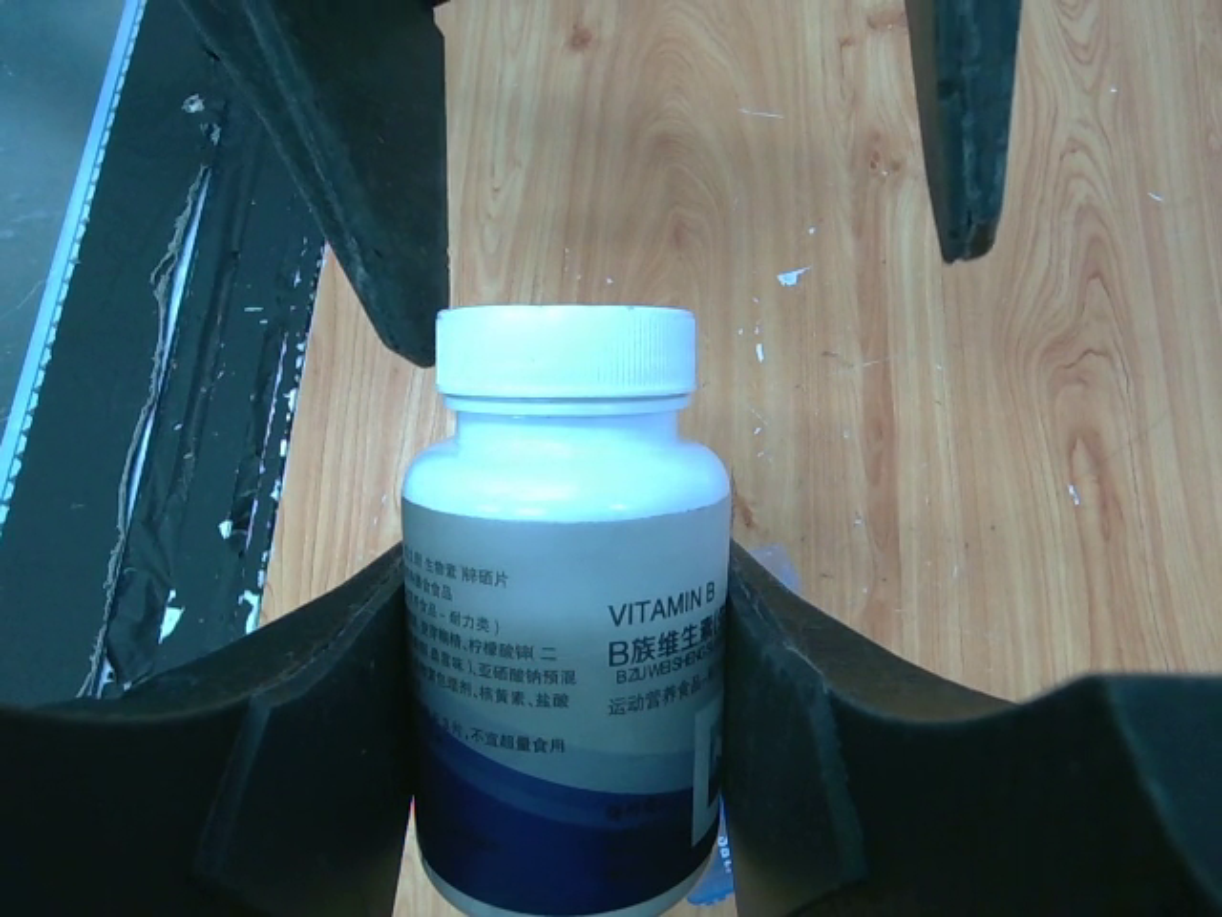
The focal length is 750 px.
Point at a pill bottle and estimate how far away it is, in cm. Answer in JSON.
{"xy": [566, 526], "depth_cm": 9.2}
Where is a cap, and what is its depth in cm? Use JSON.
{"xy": [499, 352], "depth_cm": 9.6}
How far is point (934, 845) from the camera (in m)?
0.051
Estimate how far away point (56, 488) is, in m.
0.325
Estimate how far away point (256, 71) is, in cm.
10.0
